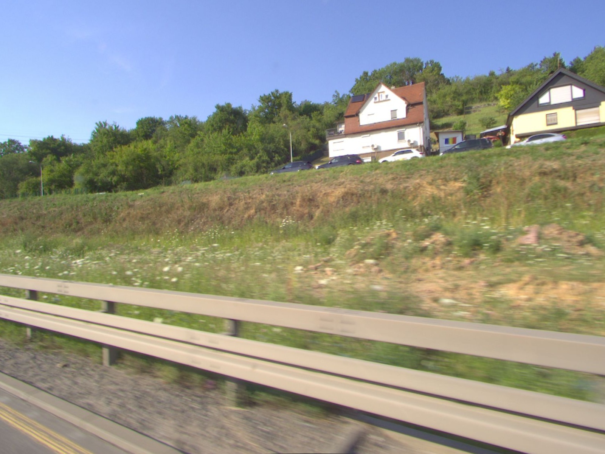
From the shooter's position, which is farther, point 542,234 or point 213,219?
point 213,219

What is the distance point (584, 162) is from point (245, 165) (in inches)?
1812

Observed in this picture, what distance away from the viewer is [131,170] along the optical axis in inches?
2246

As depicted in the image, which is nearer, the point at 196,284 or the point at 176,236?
the point at 196,284

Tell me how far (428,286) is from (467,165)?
16.0 m

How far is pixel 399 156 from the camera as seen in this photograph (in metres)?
32.3

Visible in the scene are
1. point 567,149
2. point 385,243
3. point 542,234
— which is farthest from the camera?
point 567,149

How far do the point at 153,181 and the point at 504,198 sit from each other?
5482 cm

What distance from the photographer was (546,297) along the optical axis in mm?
6548

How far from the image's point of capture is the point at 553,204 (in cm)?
1671

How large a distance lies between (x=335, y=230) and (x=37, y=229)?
2784 cm

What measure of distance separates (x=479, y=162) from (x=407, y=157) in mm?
8400

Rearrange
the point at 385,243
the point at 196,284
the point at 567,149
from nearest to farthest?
the point at 196,284 < the point at 385,243 < the point at 567,149

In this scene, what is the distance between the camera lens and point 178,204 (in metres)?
30.3

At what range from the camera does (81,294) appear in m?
4.56

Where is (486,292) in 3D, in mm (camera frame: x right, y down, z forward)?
(3434, 1173, 6849)

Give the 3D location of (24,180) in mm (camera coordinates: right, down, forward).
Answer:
(-53798, -8581, 72904)

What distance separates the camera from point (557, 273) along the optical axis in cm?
713

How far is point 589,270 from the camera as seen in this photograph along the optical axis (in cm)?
775

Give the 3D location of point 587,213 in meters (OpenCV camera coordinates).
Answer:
(12.00, -0.55, 15.44)

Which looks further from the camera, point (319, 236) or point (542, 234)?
point (319, 236)

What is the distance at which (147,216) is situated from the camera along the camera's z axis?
1174 inches

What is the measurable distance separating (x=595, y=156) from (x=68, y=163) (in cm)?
7174
